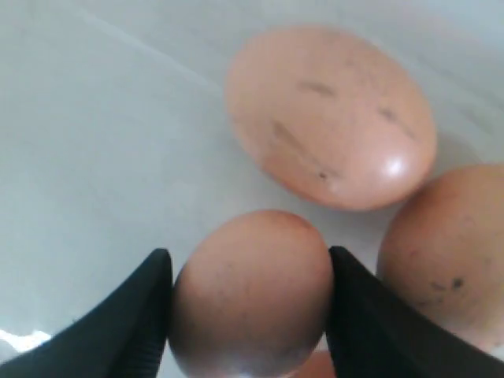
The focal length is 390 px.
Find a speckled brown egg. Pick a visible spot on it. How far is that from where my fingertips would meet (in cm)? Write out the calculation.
Where the fingertips would meet: at (249, 276), depth ≈ 12.0 cm
Speckled brown egg: at (329, 116), depth ≈ 8.9 cm
Ahead = object depth - fingertip depth = 8.9 - 12.0 = -3.1 cm
Right of the fingertips ≈ 1.9 cm
Down from the fingertips ≈ -4.5 cm
Total distance = sqrt(ahead^2 + right^2 + down^2) = sqrt((-3.1)^2 + 1.9^2 + (-4.5)^2) = 5.8 cm
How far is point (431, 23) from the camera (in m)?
0.119
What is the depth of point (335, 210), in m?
0.141
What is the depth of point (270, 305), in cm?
9.0
